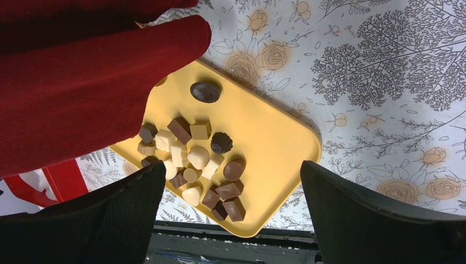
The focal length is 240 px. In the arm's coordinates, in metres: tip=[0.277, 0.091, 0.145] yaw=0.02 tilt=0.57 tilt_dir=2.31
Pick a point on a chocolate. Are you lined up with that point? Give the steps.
Chocolate: pixel (206, 91)
Going straight down, the gripper lands at: (283, 99)
Gap right in the image ≈ -0.085 m
Gap up in the image ≈ 0.007 m
Image right, in the arm's axes = (cos(yaw), sin(yaw)) = (cos(0.02), sin(0.02)) = (1.000, 0.020)
Image up, in the arm's axes = (-sin(yaw), cos(yaw)) = (-0.020, 1.000)
Move = gap right × image right + gap up × image up = -0.085 × (1.000, 0.020) + 0.007 × (-0.020, 1.000) = (-0.085, 0.005) m
Target = tip + move = (0.277, 0.091) + (-0.085, 0.005) = (0.192, 0.096) m
Length of the move = √((-0.085)² + 0.005²) = 0.085 m
Lined up (within 0.02 m)? 0.085 ≥ 0.02, so no
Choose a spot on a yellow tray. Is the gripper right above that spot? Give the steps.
Yellow tray: pixel (276, 142)
Going straight down, the gripper lands at: (283, 99)
Gap right in the image ≈ -0.004 m
Gap up in the image ≈ -0.054 m
Image right, in the arm's axes = (cos(yaw), sin(yaw)) = (cos(0.02), sin(0.02)) = (1.000, 0.020)
Image up, in the arm's axes = (-sin(yaw), cos(yaw)) = (-0.020, 1.000)
Move = gap right × image right + gap up × image up = -0.004 × (1.000, 0.020) + (-0.054) × (-0.020, 1.000) = (-0.003, -0.054) m
Target = tip + move = (0.277, 0.091) + (-0.003, -0.054) = (0.274, 0.037) m
Length of the move = √((-0.003)² + (-0.054)²) = 0.054 m
Lined up (within 0.02 m)? 0.054 ≥ 0.02, so no
